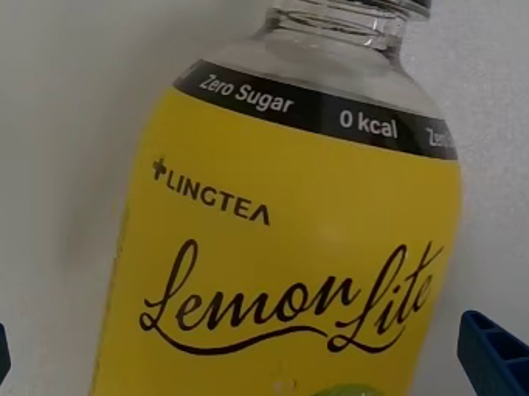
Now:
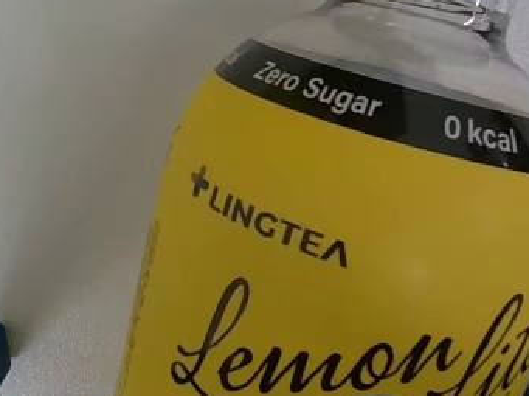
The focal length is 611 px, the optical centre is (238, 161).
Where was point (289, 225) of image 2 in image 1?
[225, 196]
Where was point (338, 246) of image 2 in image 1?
[262, 209]
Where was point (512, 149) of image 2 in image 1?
[393, 135]
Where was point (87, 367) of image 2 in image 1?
[72, 348]
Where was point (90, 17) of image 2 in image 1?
[74, 45]
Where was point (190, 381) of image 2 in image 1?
[154, 326]
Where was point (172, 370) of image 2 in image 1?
[141, 320]
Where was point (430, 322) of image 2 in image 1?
[334, 265]
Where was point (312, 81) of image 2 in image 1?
[243, 87]
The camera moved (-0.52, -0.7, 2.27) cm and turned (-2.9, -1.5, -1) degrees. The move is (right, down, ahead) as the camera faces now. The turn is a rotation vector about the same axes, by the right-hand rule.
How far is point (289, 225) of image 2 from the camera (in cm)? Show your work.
In image 1: (225, 196)
Lens distortion: small
With the camera's turn undone = (225, 196) rotated by (2.9, 1.5, 1) degrees = (241, 165)
Disparity in y = 165 - 225 = -60 px
Pixels from centre = 165 - 161 = 4 px
Depth = (focal length * move down - pixels from centre * move ahead) / disparity = (611 * (-0.7) - 4 * 2.27) / (-60) = (-427.7 - 9.08) / (-60) = -436.78 / (-60) = 7.3 cm
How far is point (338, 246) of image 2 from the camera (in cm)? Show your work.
In image 1: (262, 209)
Lens distortion: small
With the camera's turn undone = (262, 209) rotated by (2.9, 1.5, 1) degrees = (277, 179)
Disparity in y = 179 - 246 = -67 px
Pixels from centre = 179 - 161 = 18 px
Depth = (focal length * move down - pixels from centre * move ahead) / disparity = (611 * (-0.7) - 18 * 2.27) / (-67) = (-427.7 - 40.86) / (-67) = -468.56 / (-67) = 7.0 cm
